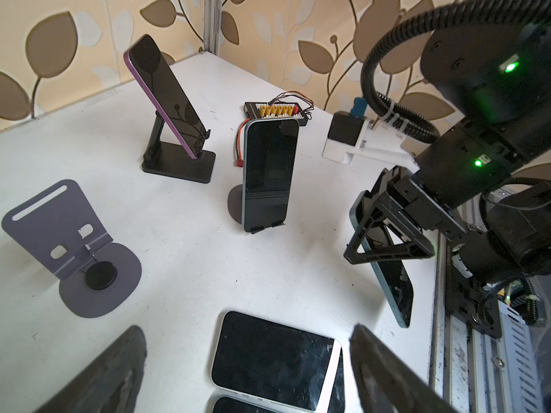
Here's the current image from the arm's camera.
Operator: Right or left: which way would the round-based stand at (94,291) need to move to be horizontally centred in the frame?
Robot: Right.
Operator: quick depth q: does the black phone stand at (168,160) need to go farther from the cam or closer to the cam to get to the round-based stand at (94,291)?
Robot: Closer.
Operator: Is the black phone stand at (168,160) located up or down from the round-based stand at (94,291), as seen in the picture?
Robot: Up.
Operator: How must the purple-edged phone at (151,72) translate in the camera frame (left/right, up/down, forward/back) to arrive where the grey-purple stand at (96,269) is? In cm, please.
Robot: 6.4 centimeters to the left; 22.6 centimeters down; 0.7 centimeters back.
